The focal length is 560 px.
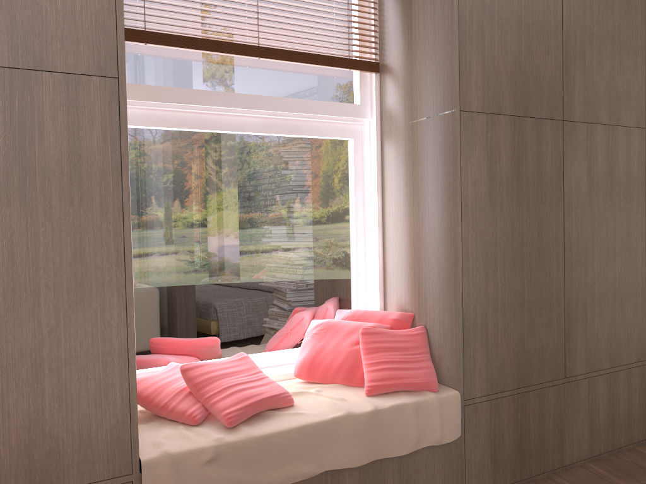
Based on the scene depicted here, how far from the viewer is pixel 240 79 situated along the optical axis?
2715 mm

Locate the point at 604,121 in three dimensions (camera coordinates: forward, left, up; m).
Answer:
(2.98, -1.50, 0.64)

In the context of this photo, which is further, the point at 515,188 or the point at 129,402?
the point at 515,188

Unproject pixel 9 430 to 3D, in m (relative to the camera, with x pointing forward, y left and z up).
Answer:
(1.70, 0.95, -0.58)

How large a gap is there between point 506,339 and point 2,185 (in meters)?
2.19

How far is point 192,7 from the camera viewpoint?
251 centimetres

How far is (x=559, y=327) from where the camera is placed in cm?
285

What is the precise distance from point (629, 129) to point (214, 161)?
88.7 inches

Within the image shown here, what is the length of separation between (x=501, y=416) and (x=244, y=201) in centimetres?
162

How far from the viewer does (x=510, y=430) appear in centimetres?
270

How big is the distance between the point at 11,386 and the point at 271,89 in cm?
176

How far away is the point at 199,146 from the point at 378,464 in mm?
1652

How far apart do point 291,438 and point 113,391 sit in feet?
2.27

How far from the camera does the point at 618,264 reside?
10.0 feet

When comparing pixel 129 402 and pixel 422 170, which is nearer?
pixel 129 402

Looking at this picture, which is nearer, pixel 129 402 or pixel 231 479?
pixel 129 402

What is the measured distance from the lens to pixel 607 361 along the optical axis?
119 inches

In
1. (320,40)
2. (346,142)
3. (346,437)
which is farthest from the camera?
(346,142)

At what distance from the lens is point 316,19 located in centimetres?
290

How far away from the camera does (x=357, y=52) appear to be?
3014 millimetres

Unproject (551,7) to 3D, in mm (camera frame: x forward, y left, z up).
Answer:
(2771, -1130, 1164)

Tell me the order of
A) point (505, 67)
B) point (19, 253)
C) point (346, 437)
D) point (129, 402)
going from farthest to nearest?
point (505, 67), point (346, 437), point (129, 402), point (19, 253)

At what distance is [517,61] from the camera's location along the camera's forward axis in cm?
267
